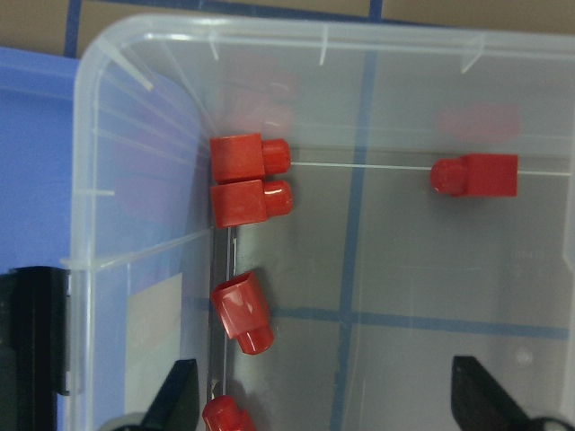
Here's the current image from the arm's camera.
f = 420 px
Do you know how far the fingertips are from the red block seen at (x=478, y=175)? 8.2 inches
